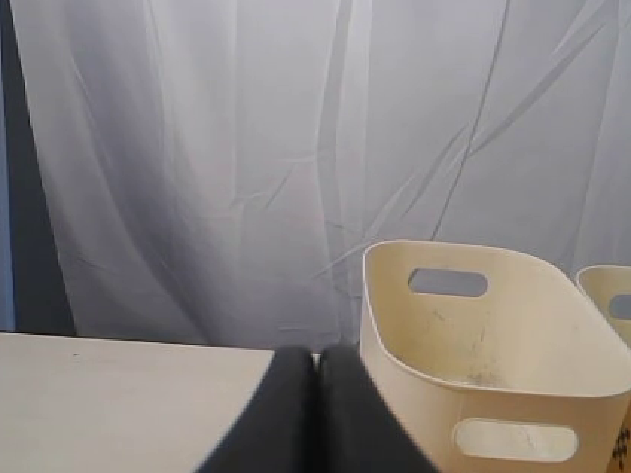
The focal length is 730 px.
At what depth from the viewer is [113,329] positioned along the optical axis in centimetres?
106.6

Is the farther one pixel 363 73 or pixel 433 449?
pixel 363 73

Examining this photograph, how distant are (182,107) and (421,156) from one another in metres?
0.28

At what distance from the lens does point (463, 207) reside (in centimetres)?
84.4

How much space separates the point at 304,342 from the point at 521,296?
341mm

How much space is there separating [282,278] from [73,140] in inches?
12.47

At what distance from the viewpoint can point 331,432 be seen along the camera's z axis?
0.09 m

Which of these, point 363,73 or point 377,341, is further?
point 363,73

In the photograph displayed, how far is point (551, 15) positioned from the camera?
75.4 cm

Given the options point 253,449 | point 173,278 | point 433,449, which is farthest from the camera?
point 173,278

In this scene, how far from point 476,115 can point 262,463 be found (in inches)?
29.76

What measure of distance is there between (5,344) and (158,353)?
14.7 centimetres

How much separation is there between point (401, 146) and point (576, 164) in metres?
0.20

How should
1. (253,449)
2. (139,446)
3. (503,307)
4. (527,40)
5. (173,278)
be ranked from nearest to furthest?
(253,449), (139,446), (503,307), (527,40), (173,278)

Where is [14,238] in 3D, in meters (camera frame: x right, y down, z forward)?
(-0.434, 0.003, 1.060)

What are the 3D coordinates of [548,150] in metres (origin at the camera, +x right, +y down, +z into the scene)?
(0.258, -0.095, 0.814)

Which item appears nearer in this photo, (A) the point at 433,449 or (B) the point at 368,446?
(B) the point at 368,446

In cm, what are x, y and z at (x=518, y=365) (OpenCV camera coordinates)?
(18.6, 11.7, 68.0)

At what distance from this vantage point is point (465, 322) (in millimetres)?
702

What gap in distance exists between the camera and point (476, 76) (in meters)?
0.78

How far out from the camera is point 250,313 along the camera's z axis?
0.94m

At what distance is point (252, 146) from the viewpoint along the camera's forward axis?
84.0 centimetres

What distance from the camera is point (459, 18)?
0.76 meters
